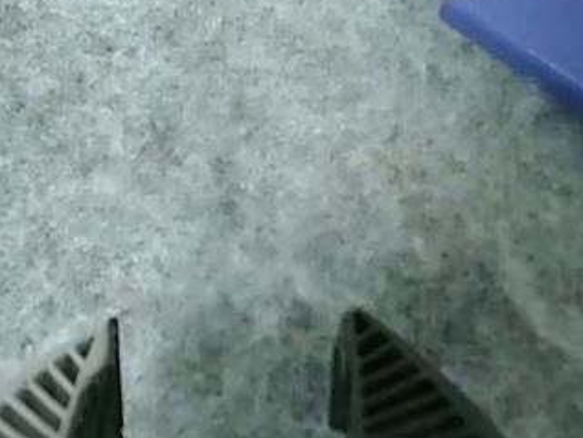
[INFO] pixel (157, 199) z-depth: 0.153 m
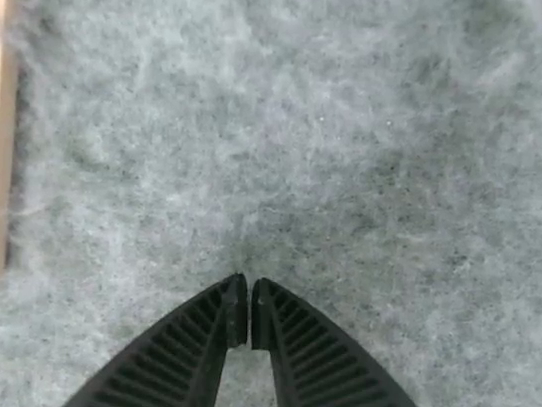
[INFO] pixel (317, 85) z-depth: 0.122 m
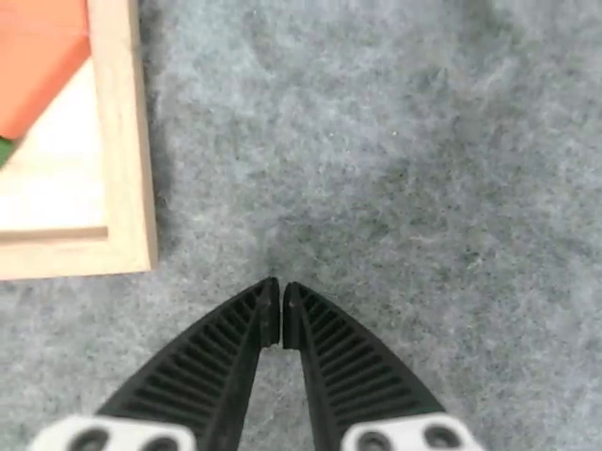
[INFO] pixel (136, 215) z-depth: 0.116 m
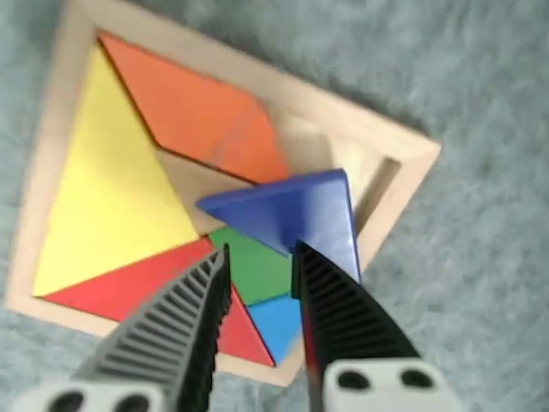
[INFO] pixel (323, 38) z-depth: 0.104 m
